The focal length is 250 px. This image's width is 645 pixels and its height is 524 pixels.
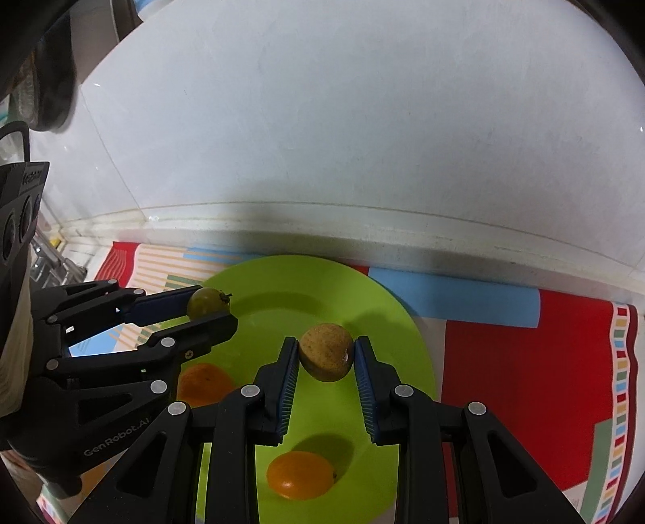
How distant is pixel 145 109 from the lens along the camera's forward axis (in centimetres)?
12.6

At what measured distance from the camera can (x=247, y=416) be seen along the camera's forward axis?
6.3 cm

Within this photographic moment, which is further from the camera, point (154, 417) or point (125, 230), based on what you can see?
point (125, 230)

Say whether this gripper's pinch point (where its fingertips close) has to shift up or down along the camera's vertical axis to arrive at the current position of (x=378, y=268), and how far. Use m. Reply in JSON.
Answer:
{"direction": "up", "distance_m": 0.044}

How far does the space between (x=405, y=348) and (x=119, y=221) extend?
38.4 cm

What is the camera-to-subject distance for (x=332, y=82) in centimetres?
10.5

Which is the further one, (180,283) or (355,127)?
(180,283)

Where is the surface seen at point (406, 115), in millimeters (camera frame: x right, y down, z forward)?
(45, -90, 111)

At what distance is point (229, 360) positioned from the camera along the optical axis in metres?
0.170

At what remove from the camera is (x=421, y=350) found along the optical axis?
5.69 inches

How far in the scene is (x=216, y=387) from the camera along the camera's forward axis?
130mm

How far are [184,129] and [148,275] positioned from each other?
0.179 meters

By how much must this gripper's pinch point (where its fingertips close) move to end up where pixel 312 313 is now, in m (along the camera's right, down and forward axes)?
(-0.011, -0.010, 0.055)

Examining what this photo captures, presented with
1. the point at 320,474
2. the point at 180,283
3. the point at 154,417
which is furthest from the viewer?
the point at 180,283

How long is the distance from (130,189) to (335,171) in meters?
0.243

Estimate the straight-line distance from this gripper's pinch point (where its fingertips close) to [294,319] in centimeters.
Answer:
6.0

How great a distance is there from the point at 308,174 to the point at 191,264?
0.155m

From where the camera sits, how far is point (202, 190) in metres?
0.194

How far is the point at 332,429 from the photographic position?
13.4 centimetres

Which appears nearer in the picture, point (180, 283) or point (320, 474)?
point (320, 474)

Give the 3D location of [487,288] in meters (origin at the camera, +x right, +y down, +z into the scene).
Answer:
(0.130, 0.009, 0.169)

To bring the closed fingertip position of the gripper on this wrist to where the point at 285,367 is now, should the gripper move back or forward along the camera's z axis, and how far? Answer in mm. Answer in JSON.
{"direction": "back", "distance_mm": 43}

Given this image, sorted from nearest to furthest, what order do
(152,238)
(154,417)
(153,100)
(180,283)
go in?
1. (154,417)
2. (153,100)
3. (180,283)
4. (152,238)

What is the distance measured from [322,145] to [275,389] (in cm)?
13.8

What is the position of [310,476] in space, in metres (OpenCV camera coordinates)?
(-0.008, 0.102, 0.097)

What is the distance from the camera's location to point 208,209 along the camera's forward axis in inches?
8.30

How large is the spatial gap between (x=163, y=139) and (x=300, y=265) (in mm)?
164
